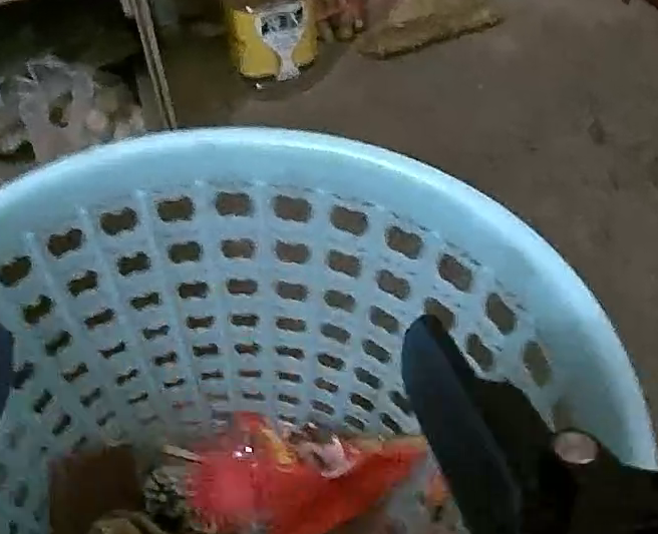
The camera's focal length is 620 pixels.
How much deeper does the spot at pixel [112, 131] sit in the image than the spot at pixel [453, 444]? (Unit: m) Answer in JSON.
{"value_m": 0.875}
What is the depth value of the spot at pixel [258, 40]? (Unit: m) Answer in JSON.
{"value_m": 0.989}
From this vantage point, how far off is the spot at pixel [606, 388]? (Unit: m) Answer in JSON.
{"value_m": 0.169}
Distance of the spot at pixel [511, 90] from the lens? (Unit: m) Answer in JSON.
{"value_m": 1.101}
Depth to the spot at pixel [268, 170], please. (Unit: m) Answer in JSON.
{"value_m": 0.234}
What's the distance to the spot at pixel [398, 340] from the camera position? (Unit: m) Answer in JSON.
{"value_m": 0.274}
